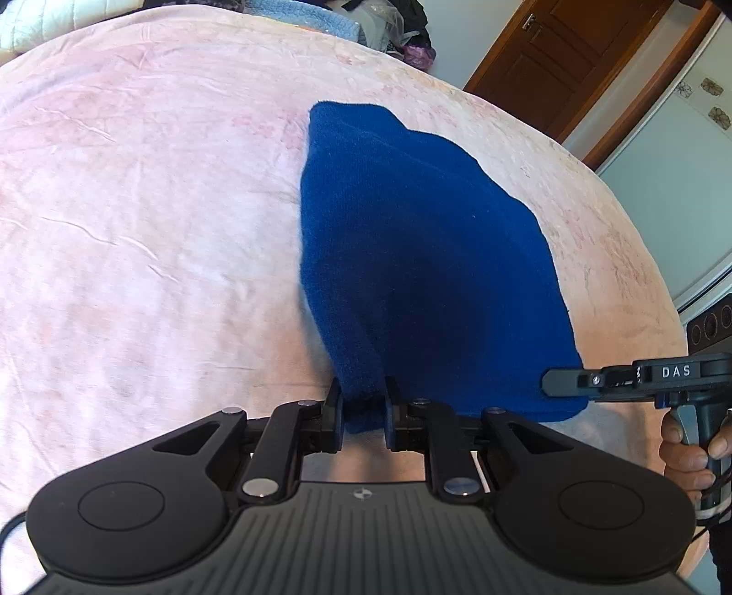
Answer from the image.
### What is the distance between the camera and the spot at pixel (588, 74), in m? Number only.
1.62

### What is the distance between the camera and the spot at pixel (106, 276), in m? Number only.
0.14

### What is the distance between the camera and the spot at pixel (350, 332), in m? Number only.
0.14

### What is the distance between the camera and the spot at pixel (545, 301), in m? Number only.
0.22

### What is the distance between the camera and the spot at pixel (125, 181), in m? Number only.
0.18

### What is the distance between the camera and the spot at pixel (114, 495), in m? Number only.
0.05

